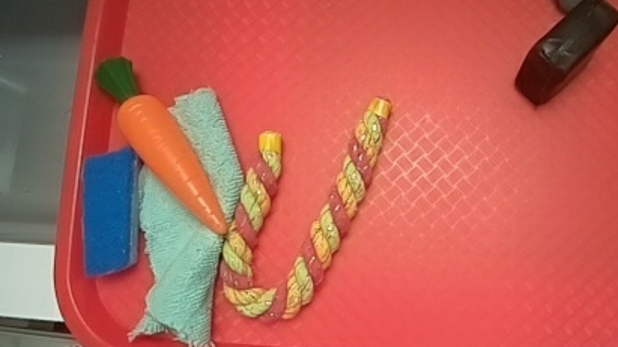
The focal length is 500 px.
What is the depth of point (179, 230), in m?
0.27
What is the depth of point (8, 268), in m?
0.29
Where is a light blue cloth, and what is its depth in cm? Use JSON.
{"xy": [190, 226], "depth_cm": 26.9}
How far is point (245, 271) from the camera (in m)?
0.27
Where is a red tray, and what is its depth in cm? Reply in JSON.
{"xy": [543, 280], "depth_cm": 27.2}
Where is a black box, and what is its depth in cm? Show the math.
Location: (567, 50)
Endpoints: (521, 93), (610, 4)
Span in the image = √((610 − 521)² + (93 − 4)²) = 126 px
Real span ≈ 6.2 cm
Distance from the camera = focal length × real span ÷ span in the image = 500 × 6.2 ÷ 126 = 24.6 cm
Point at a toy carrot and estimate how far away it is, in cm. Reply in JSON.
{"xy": [164, 147], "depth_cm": 26.6}
